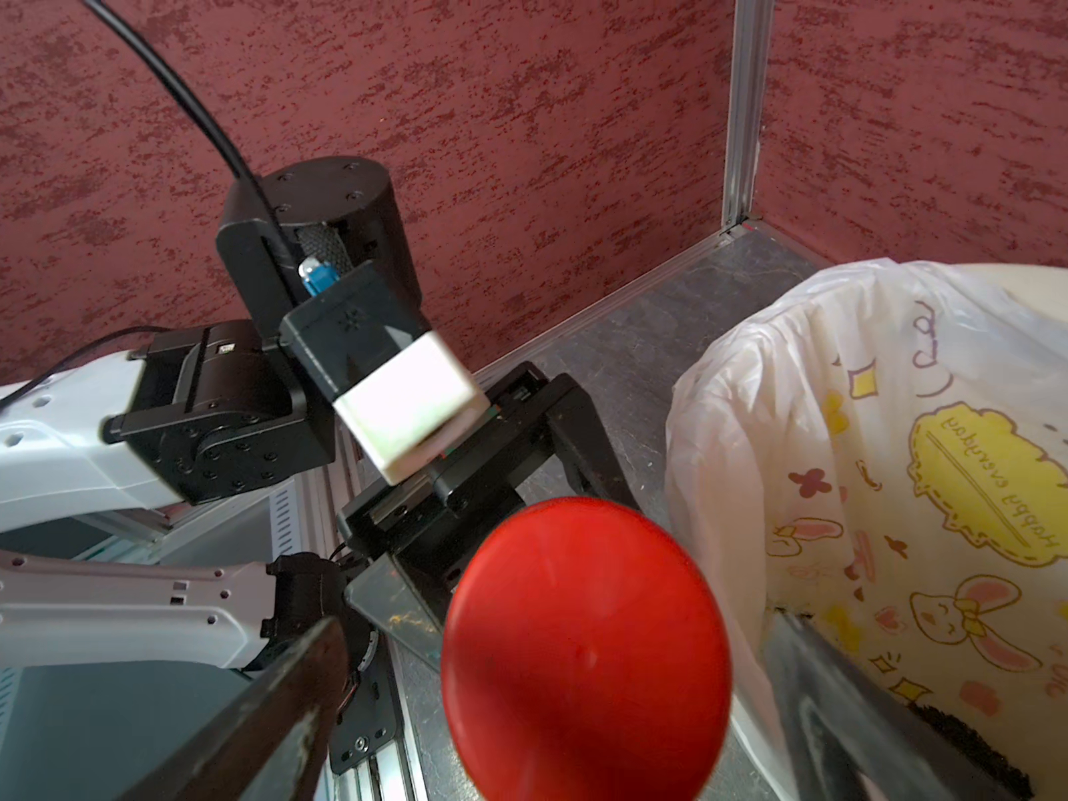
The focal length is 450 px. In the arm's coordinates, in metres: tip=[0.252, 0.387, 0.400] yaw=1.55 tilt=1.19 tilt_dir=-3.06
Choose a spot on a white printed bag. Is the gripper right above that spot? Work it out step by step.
White printed bag: pixel (890, 485)
Where the gripper would land: (555, 648)
Error right in the picture ~ 0.166 m
Error up in the picture ~ 0.118 m
Picture right, in the arm's axes = (cos(yaw), sin(yaw)) = (cos(1.55), sin(1.55)) = (0.021, 1.000)
Picture up, in the arm's axes = (-sin(yaw), cos(yaw)) = (-1.000, 0.021)
Move = error right * picture right + error up * picture up = 0.166 * (0.021, 1.000) + 0.118 * (-1.000, 0.021) = (-0.115, 0.168) m
Target = tip + move = (0.252, 0.387) + (-0.115, 0.168) = (0.137, 0.555) m
Length of the move = sqrt((-0.115)**2 + 0.168**2) = 0.204 m
Lined up (within 0.02 m)? 0.204 >= 0.02, so no
